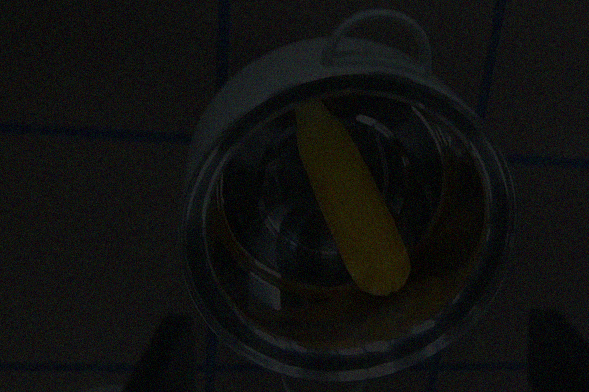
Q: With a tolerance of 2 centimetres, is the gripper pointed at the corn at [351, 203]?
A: no
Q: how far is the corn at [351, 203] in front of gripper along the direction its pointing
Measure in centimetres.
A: 26.0 centimetres
